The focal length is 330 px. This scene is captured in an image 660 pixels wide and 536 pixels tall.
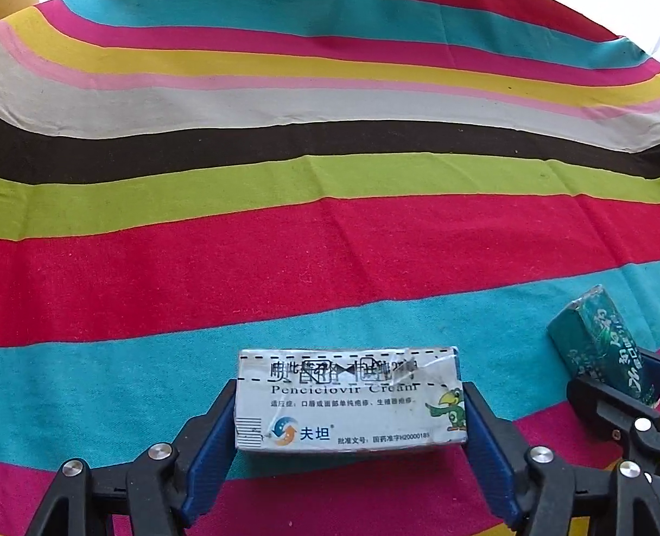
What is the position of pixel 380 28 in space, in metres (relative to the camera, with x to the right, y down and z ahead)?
(0.053, -0.279, 0.312)

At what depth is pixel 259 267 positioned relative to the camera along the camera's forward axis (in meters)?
0.155

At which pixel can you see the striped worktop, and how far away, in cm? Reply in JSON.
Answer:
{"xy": [356, 247], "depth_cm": 16.2}

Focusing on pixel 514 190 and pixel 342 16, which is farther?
pixel 342 16

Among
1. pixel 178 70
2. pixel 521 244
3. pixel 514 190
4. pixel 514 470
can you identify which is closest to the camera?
pixel 514 470

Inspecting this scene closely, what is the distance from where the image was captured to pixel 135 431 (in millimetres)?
109

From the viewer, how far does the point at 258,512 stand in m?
0.096

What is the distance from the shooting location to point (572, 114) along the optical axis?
11.80 inches

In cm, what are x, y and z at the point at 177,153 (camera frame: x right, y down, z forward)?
(-10.4, -7.9, 20.3)

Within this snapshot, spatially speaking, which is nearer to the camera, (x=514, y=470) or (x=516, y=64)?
(x=514, y=470)

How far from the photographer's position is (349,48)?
31.0 centimetres

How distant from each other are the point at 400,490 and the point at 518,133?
0.288 meters

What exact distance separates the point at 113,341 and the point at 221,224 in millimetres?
81

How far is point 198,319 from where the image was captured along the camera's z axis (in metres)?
0.139

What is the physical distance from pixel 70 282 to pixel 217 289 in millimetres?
94

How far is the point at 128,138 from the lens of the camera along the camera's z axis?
205 millimetres

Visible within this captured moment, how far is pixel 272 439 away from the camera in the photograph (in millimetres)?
89

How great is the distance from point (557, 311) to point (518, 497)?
0.400 ft
